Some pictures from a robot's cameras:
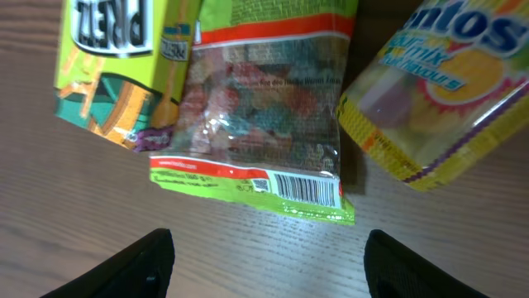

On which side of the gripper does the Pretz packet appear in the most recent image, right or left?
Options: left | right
left
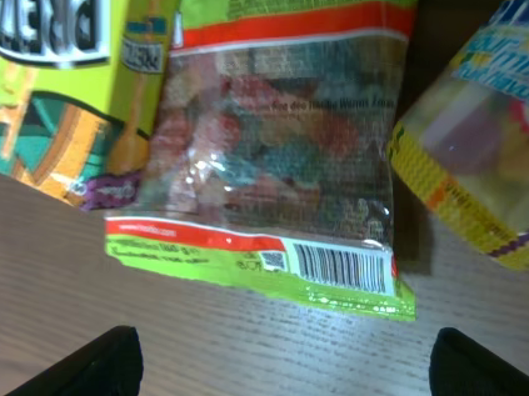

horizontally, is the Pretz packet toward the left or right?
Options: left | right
left
